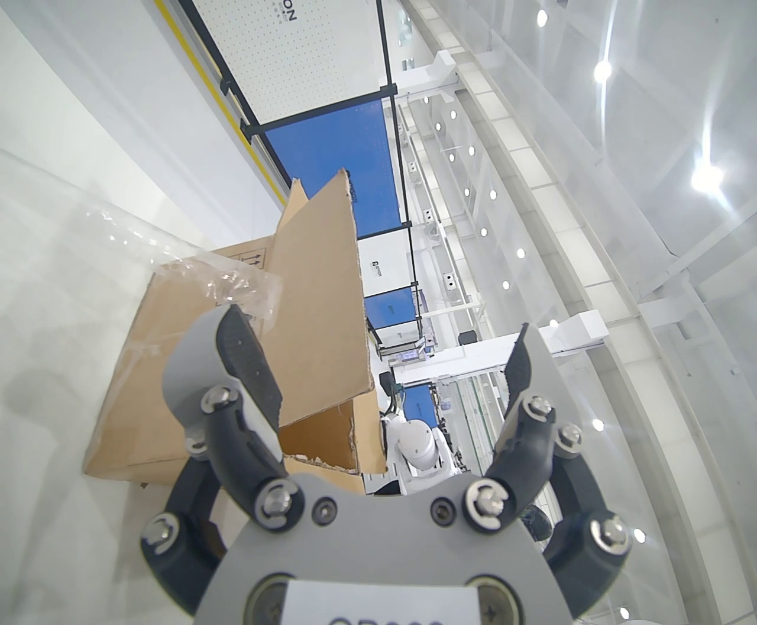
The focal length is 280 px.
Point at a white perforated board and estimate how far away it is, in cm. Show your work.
Location: (293, 57)
Endpoints: (226, 61), (378, 61)
Apparent size = 378 - 226 = 152 px
Actual size ≈ 96.8 cm
Depth = focal length × actual size / apparent size = 280 × 96.8 / 152 = 178.3 cm
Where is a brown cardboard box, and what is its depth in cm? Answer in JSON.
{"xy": [316, 341], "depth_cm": 21.2}
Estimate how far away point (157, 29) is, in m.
1.277
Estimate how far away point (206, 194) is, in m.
1.526
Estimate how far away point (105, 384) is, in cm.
25.7
